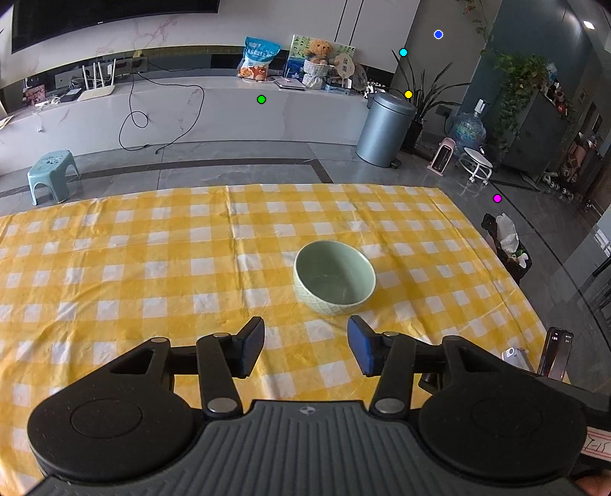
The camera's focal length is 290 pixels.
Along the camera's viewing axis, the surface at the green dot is 1.24 m out.
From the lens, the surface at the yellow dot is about 1.60 m away.
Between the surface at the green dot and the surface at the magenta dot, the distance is 1.76 m.
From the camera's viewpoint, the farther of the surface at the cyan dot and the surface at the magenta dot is the surface at the magenta dot.
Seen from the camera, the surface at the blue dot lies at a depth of 1.34 m.
